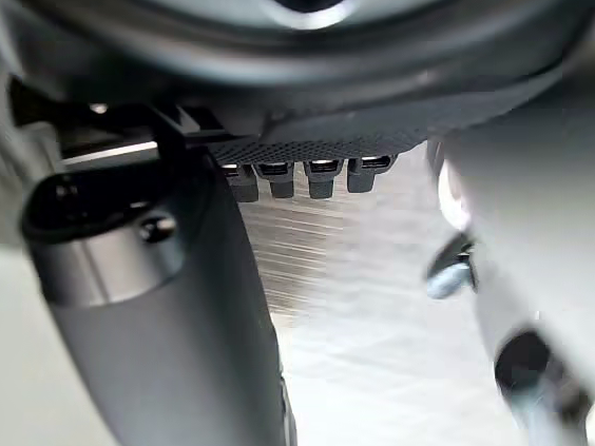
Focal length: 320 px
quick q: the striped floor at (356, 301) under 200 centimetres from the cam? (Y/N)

Y

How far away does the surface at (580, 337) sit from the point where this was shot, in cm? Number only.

11

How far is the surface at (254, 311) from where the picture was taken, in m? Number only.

0.07

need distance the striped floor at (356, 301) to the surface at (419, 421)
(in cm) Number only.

38

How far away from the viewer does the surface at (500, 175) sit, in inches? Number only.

5

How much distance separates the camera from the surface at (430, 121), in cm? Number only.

6

